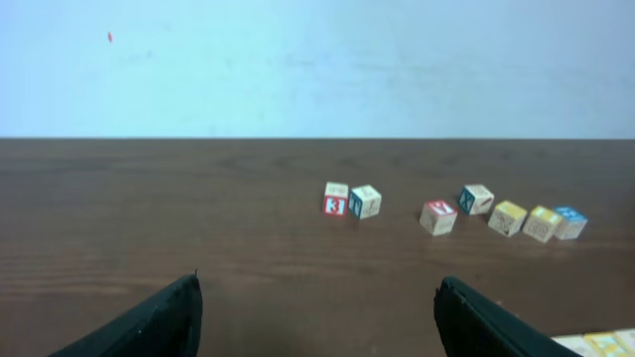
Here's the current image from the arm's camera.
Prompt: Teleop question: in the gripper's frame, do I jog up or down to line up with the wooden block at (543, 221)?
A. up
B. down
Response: B

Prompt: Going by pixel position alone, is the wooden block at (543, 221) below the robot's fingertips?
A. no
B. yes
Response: A

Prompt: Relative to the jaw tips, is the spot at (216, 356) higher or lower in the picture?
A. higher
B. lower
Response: B

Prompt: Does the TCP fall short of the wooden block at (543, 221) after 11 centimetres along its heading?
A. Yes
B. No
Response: A

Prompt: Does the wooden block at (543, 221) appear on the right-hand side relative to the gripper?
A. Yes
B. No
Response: A

